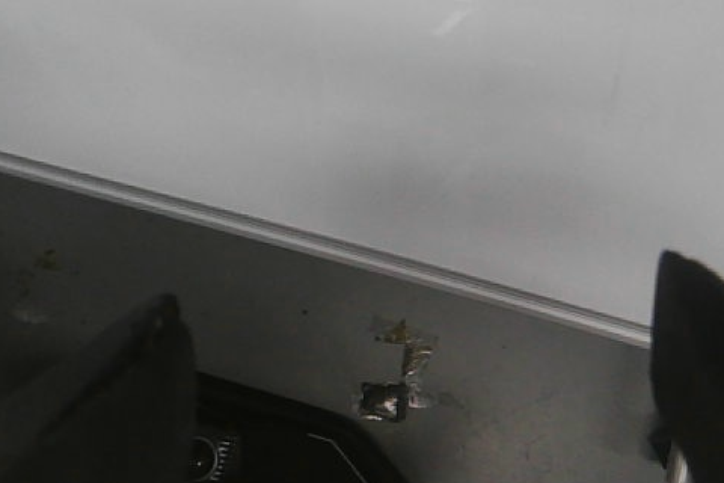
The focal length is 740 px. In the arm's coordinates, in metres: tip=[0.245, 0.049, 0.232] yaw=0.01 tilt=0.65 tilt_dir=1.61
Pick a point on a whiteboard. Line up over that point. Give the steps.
Whiteboard: at (524, 43)
Spot straight below the gripper: (447, 358)
Gap right in the picture: about 0.036 m
Gap up in the picture: about 0.116 m
Picture right, in the arm's axes = (cos(yaw), sin(yaw)) = (cos(0.01), sin(0.01)) = (1.000, 0.010)
Picture up, in the arm's axes = (-sin(yaw), cos(yaw)) = (-0.010, 1.000)
Move = gap right * picture right + gap up * picture up = 0.036 * (1.000, 0.010) + 0.116 * (-0.010, 1.000) = (0.035, 0.116) m
New position = tip + move = (0.245, 0.049) + (0.035, 0.116) = (0.280, 0.165) m
Distance to move = sqrt(0.035^2 + 0.116^2) = 0.121 m
Lined up before the move (within 0.02 m)? 0.121 >= 0.02, so no
